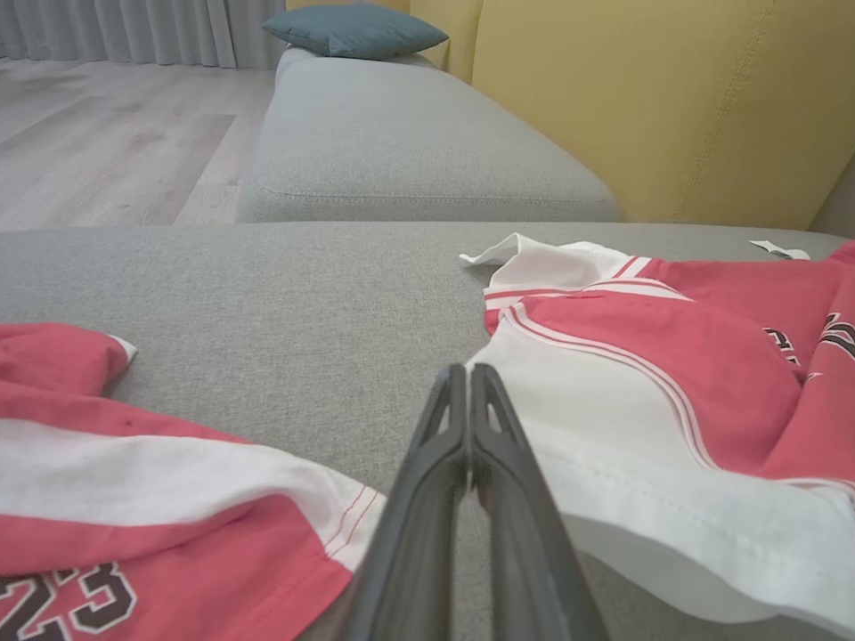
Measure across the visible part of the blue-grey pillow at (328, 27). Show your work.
Real size ≈ 65.5 cm
Edges: (264, 23), (447, 37)
Size in the image = √((447 - 264)² + (37 - 23)²) = 184 px
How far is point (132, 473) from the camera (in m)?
0.151
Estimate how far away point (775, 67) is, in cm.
52.3
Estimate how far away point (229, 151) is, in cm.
156.8
